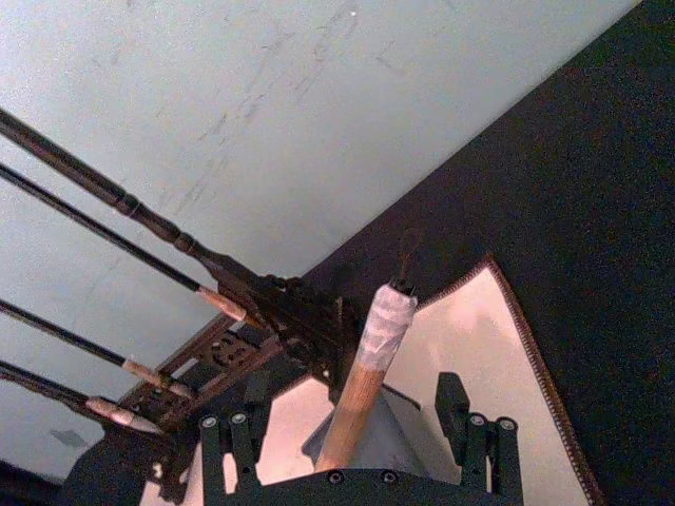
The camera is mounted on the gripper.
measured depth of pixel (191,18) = 0.328 metres
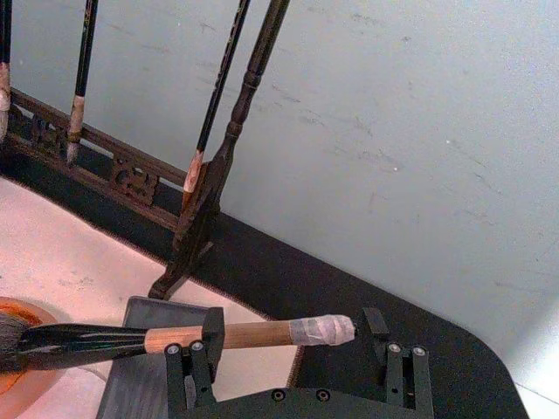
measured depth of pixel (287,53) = 0.399 metres
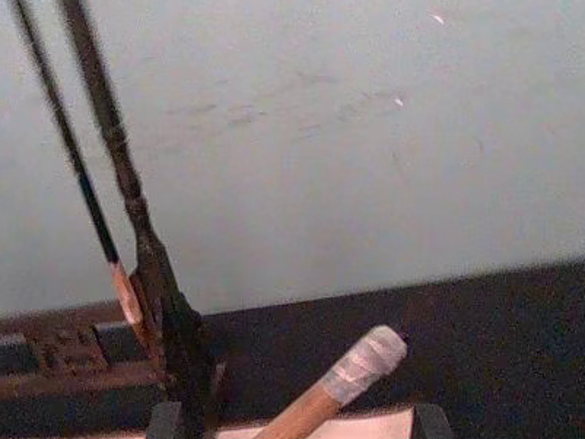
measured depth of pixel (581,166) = 0.441 metres
